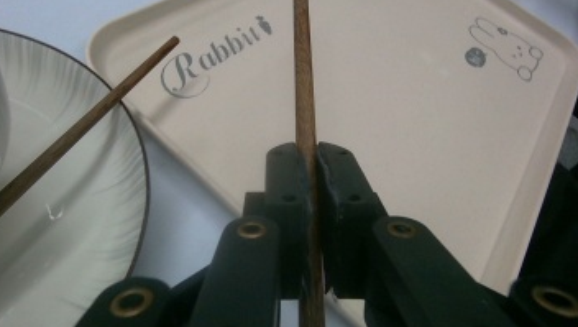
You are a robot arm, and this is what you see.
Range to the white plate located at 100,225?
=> About 0.147 metres
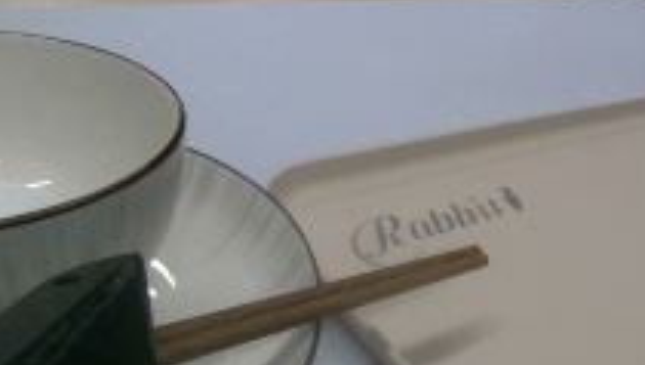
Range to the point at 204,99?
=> About 0.366 metres
